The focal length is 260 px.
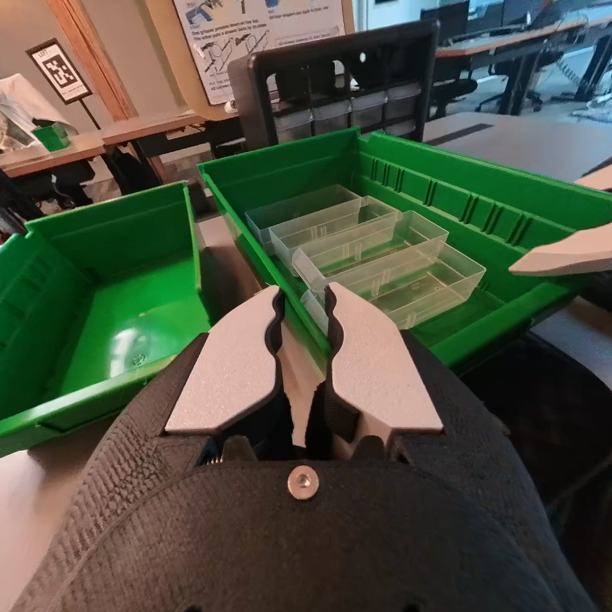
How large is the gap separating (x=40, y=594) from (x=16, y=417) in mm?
229

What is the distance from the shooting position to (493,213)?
0.219 metres

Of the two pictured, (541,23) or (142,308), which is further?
(541,23)

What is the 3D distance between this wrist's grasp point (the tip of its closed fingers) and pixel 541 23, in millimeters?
3207

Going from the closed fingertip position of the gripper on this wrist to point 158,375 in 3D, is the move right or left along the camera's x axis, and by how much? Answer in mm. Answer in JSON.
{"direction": "left", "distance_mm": 43}

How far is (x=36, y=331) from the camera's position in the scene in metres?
0.280

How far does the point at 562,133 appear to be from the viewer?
562 mm

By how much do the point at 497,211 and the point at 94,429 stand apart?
1.294 ft

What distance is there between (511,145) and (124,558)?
0.801m

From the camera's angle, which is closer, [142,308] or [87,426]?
[87,426]

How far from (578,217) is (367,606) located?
0.246 meters

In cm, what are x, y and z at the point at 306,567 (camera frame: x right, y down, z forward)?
(0.0, 4.0, 4.0)

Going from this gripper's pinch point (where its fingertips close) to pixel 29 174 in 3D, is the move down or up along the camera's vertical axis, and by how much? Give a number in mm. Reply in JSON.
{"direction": "up", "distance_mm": 655}

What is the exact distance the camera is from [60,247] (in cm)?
36.3

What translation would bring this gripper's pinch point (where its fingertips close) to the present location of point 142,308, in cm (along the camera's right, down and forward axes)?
(-21.7, 1.2, 19.7)

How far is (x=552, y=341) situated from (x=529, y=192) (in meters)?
0.130

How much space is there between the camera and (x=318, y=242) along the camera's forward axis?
0.269 metres

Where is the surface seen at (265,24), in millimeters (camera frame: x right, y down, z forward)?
(-68, -477, 435)

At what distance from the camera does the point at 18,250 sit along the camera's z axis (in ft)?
0.997

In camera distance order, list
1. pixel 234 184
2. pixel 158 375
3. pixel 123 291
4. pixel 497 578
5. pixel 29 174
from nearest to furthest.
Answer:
pixel 497 578 < pixel 158 375 < pixel 234 184 < pixel 123 291 < pixel 29 174

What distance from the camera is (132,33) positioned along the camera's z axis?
4.544 metres

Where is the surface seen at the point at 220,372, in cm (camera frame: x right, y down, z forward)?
(-2.6, 2.0, 7.8)

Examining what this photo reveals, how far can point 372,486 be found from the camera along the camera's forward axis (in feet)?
0.160

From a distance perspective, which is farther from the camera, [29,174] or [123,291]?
[29,174]

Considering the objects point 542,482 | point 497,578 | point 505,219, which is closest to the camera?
point 497,578

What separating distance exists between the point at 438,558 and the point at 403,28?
497 mm

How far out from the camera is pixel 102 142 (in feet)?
4.488
